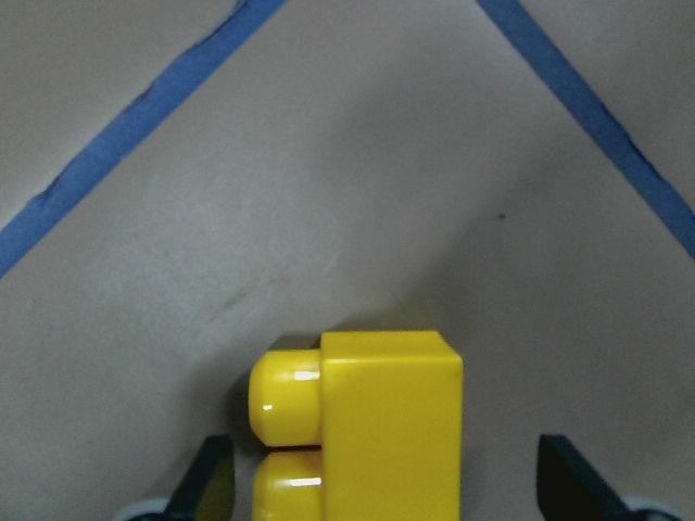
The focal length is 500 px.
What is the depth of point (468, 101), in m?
0.153
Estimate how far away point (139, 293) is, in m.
0.153
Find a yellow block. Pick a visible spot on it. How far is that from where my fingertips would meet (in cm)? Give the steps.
Where the fingertips would meet: at (389, 442), depth ≈ 16.0 cm
Yellow block: at (380, 406), depth ≈ 13.1 cm
Ahead = object depth − fingertip depth = 13.1 − 16.0 = -2.9 cm
Right of the fingertips ≈ -0.4 cm
Down from the fingertips ≈ -2.0 cm
Straight-line distance = √(ahead² + right² + down²) = √((-2.9)² + (-0.4)² + (-2.0)²) = 3.5 cm
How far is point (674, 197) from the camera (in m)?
0.160
